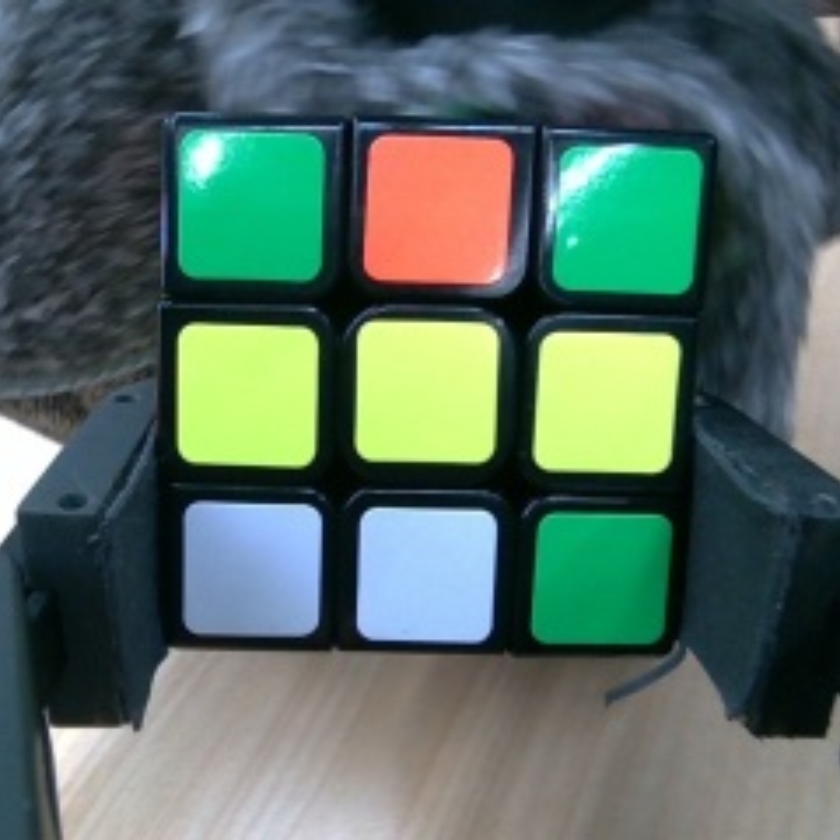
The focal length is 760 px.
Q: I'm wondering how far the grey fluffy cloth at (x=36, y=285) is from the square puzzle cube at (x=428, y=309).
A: 7.5 centimetres
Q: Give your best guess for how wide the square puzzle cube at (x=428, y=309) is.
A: 5.9 centimetres
